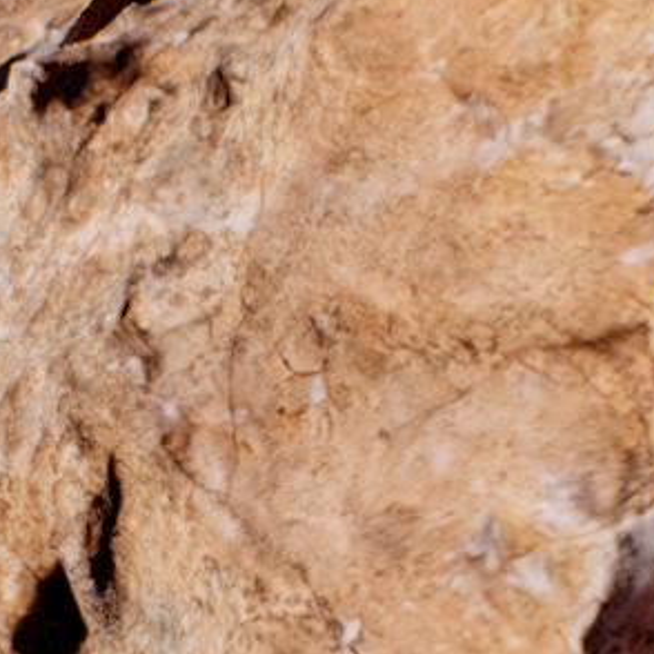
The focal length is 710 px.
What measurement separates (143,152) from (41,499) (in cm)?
1405

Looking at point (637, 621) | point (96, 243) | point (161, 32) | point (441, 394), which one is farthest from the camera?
point (161, 32)

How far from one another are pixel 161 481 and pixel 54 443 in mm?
3399

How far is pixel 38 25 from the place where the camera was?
122 feet

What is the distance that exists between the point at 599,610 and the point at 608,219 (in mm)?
7314

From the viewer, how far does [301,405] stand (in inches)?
631

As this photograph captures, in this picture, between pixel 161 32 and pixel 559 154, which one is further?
pixel 161 32

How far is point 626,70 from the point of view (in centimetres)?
1641

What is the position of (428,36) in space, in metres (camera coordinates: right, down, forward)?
(2.16, -6.48, 18.94)

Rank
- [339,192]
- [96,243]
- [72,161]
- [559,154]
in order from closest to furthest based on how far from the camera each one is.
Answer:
[559,154]
[339,192]
[96,243]
[72,161]

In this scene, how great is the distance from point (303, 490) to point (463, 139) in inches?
338

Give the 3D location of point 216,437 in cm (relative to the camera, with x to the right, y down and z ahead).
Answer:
(-249, 248, 1577)

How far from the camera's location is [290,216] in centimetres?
1881

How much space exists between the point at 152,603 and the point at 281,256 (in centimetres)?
900

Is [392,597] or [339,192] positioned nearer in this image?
[392,597]

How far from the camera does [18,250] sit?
27552mm

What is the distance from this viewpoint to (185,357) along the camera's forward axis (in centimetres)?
1755

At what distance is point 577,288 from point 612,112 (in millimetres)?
4390

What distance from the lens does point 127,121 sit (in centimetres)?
2747

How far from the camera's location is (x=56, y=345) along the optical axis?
65.3 ft

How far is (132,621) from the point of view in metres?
14.9

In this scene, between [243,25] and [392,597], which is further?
[243,25]

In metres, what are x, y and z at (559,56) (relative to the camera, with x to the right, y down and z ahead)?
(4.64, -5.34, 17.22)
